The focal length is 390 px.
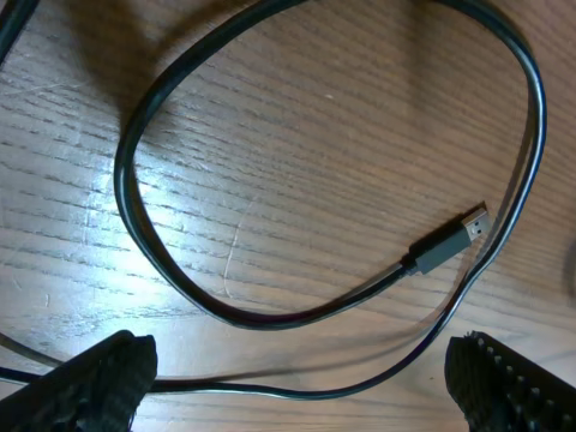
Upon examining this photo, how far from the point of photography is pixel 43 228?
0.128 meters

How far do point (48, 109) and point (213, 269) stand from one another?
3.07 inches

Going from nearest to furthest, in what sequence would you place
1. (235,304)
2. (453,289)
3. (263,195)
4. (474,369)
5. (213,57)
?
(474,369)
(213,57)
(263,195)
(235,304)
(453,289)

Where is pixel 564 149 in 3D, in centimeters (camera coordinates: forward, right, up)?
(17.0, 12.5, 3.0)

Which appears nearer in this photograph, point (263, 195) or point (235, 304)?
point (263, 195)

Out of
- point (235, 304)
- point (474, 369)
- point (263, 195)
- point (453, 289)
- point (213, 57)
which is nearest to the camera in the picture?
point (474, 369)

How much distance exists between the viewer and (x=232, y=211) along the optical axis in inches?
5.65

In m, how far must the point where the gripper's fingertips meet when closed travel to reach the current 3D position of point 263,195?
0.064

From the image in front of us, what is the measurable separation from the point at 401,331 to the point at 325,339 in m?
0.047

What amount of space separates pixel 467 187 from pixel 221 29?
0.396 feet

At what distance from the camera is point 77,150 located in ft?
0.385

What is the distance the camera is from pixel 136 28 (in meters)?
0.103

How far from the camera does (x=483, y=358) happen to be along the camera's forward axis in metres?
0.087

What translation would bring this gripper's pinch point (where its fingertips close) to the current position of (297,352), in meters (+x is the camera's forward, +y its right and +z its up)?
(0.107, 0.002, -0.037)

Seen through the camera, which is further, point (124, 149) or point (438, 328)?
point (438, 328)

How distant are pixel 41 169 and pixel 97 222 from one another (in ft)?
0.077

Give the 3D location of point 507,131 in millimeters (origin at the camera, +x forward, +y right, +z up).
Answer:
(155, 90, 35)

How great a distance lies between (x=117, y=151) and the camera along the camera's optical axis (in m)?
0.120

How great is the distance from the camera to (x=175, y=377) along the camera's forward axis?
7.40 inches

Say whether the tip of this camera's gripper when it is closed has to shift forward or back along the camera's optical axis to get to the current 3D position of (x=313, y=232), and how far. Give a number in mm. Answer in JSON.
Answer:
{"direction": "forward", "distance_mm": 64}

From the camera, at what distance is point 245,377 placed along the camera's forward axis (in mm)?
203

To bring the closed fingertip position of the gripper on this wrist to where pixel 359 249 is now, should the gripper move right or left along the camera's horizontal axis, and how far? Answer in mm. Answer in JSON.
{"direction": "right", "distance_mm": 29}

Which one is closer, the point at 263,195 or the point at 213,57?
the point at 213,57

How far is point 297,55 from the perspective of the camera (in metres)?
0.118

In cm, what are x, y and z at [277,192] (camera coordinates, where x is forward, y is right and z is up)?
(14.4, -0.4, 0.9)

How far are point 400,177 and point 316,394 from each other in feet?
0.463

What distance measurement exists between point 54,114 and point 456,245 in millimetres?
164
